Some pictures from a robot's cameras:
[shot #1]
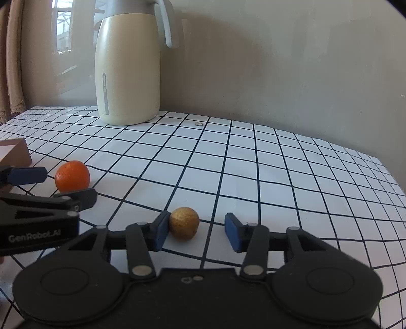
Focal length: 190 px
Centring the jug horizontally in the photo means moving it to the right.
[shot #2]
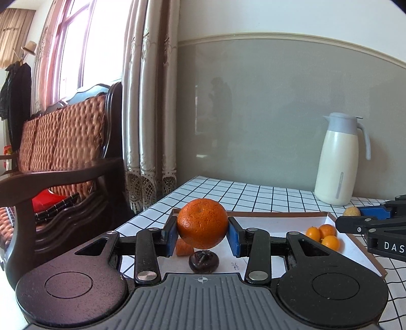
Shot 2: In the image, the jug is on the right.
